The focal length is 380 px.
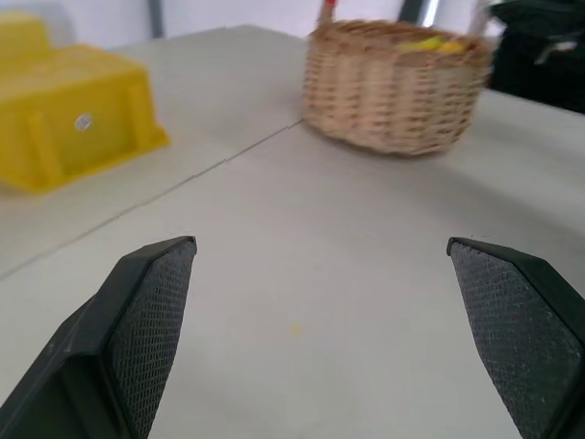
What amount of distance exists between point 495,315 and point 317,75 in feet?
1.230

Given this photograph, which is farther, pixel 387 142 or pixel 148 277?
pixel 387 142

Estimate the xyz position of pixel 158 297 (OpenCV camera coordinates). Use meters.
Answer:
(-0.027, 0.016, 0.077)

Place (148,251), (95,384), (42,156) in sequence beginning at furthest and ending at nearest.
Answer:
1. (42,156)
2. (148,251)
3. (95,384)

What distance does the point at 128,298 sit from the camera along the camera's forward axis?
6.5 cm

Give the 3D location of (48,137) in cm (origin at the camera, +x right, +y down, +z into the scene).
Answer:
(-20.3, -6.9, 31.0)

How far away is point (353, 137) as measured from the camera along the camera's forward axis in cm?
41.0

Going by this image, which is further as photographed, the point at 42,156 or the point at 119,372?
the point at 42,156

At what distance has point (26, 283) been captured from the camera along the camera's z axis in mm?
253

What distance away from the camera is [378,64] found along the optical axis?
0.360 meters

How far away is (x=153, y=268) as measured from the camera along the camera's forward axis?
0.075 meters

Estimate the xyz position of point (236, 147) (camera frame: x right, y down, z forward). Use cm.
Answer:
(-6.3, -8.0, 42.5)

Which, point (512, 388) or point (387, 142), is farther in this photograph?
point (387, 142)

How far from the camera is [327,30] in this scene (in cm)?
39.6

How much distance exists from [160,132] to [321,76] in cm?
18.0

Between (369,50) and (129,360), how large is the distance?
0.364 meters

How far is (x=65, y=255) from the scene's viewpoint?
0.910 feet

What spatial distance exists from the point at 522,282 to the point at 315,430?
0.141 metres

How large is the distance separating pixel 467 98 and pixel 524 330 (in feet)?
1.217

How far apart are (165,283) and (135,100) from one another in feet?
1.068

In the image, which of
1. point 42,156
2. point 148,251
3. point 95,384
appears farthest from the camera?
point 42,156

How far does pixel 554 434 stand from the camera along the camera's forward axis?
63 mm

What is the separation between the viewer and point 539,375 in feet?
0.221
